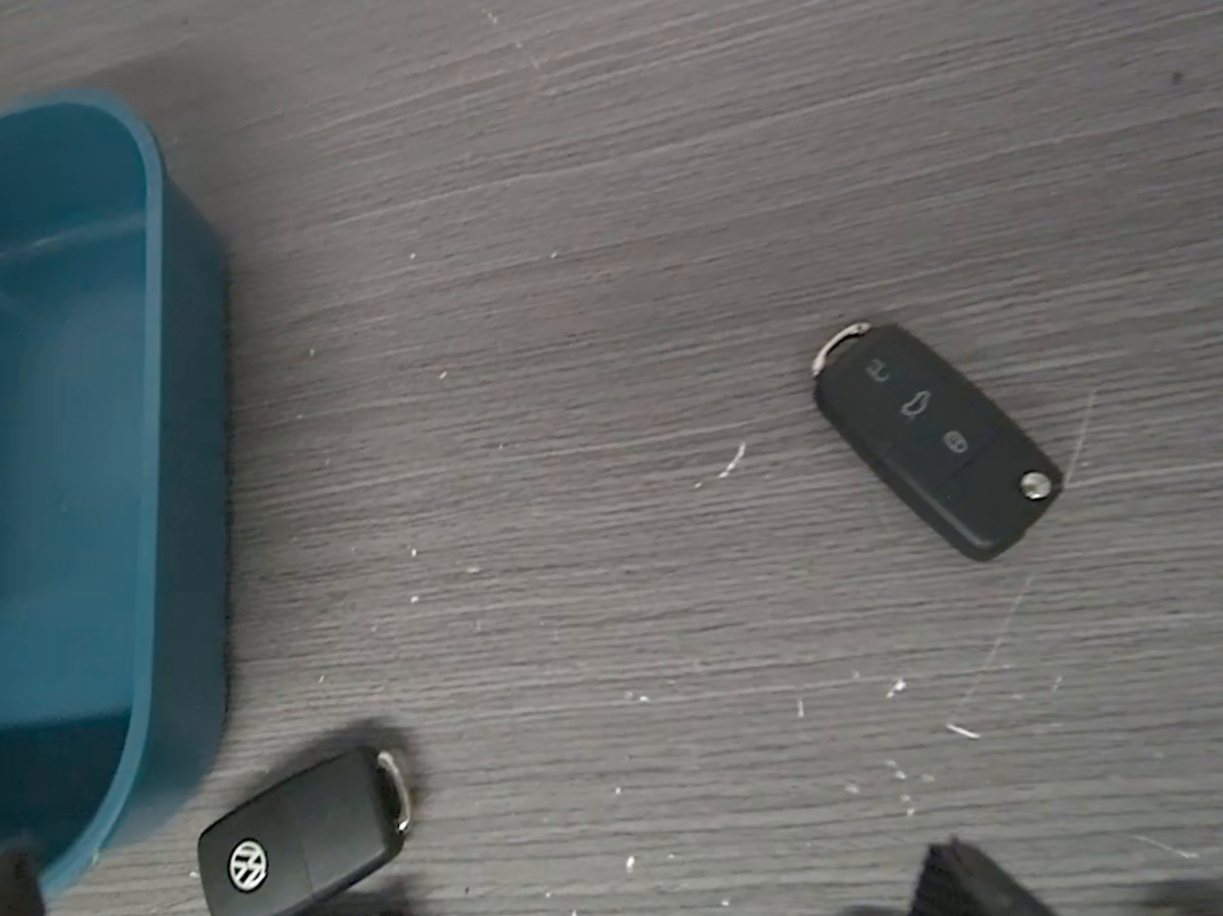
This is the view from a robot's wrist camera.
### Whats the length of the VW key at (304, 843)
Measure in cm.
6.9 centimetres.

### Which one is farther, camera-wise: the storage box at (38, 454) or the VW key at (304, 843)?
The storage box lies farther out.

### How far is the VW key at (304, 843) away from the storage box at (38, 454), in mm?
Around 183 millimetres, point to point.

